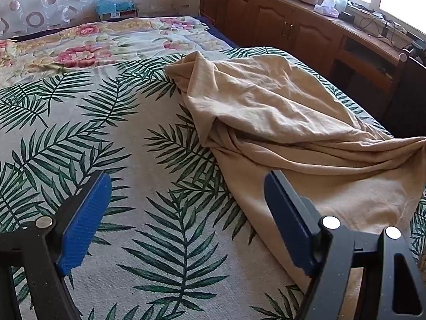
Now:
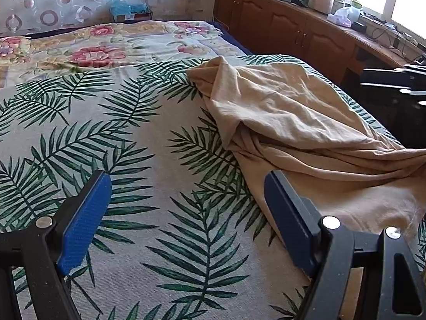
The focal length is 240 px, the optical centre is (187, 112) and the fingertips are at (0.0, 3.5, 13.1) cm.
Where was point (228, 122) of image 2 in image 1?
[203, 118]
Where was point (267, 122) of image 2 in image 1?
[244, 116]
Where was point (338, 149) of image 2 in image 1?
[322, 141]
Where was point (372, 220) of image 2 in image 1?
[359, 215]
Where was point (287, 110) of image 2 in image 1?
[267, 104]
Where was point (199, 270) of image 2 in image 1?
[176, 271]
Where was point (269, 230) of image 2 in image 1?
[249, 229]
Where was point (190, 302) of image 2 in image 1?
[167, 303]
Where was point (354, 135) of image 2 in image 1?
[339, 127]
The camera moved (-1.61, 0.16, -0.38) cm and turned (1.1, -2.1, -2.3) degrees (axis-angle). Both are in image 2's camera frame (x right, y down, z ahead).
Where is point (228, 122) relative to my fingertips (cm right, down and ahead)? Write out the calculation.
Match in image 1: (203, 118)
Lens distortion: small
Corrected for the turn = (203, 118) rotated by (-1.1, 2.1, 2.3) degrees = (212, 123)
Shift in x = 212 - 228 = -16 px
Pixels from centre = 212 - 187 = 25 px
Depth = (focal length * move right - pixels from centre * move ahead) / shift = (240 * (-1.61) - 25 * (-0.38)) / (-16) = (-386.4 - (-9.5)) / (-16) = -376.9 / (-16) = 23.6 cm
Right of the camera = (x - centre x) * depth / focal length = (228 - 187) * 23.6 / 240 = 4.0 cm
Down from the camera = (y - centre y) * depth / focal length = (122 - 112) * 23.6 / 240 = 1.0 cm
From the fingertips = (right, down, depth) - fingertips = (4.0, 1.0, 23.6) - (0.0, 3.5, 13.1) = (4.0, -2.5, 10.5) cm
Would closing now pinch that exact spot? no
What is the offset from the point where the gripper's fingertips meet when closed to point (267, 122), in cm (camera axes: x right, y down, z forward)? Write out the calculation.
Match in image 1: (244, 116)
Lens distortion: too large to triangulate
Depth by eye ≈ 24.4 cm
Right of the camera ≈ 8.5 cm
Down from the camera ≈ 1.0 cm
From the fingertips = (right, down, depth) - fingertips = (8.5, 1.0, 24.4) - (0.0, 3.5, 13.1) = (8.5, -2.5, 11.3) cm
Would closing now pinch that exact spot? no
